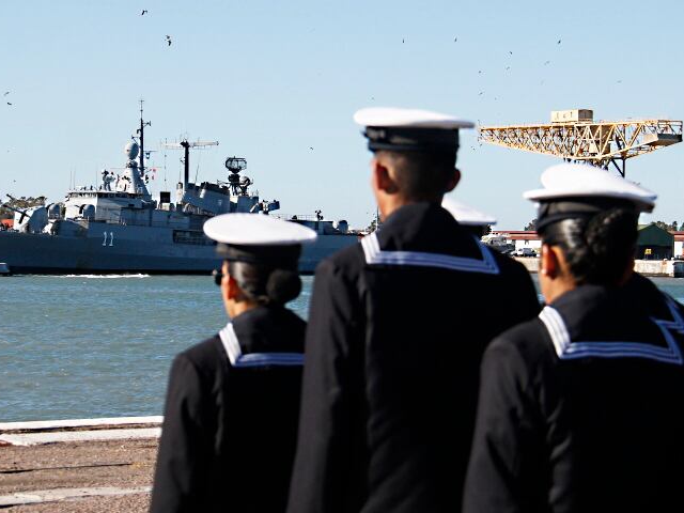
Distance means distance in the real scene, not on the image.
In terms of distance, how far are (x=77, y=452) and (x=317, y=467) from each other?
1070 cm

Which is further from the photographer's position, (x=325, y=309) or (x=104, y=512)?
(x=104, y=512)

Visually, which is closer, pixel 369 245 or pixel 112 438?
pixel 369 245

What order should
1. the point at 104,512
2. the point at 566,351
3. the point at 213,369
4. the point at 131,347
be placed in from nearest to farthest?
the point at 566,351, the point at 213,369, the point at 104,512, the point at 131,347

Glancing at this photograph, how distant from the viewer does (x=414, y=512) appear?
5052mm

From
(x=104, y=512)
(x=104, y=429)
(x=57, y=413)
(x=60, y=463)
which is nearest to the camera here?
(x=104, y=512)

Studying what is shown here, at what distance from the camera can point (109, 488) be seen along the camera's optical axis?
1301 centimetres

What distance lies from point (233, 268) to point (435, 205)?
0.80 metres

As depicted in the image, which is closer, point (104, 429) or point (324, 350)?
point (324, 350)

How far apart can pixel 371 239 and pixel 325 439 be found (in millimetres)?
531

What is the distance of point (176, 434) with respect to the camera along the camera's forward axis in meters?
5.58

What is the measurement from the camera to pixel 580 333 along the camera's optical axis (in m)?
4.71

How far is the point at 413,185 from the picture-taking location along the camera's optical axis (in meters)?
5.41

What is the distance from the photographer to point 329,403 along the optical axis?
4.93m

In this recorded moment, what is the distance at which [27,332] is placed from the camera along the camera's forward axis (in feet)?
215

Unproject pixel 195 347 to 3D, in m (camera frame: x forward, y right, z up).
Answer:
(5.72, -0.35, -0.22)

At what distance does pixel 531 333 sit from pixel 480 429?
234 mm

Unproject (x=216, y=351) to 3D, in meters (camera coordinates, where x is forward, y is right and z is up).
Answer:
(5.79, -0.30, -0.23)

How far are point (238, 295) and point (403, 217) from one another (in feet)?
2.79

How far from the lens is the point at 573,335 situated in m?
4.69

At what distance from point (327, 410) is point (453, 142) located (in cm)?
81

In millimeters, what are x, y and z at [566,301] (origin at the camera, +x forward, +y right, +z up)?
(4800, 444, -90)

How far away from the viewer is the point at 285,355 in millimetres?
5968
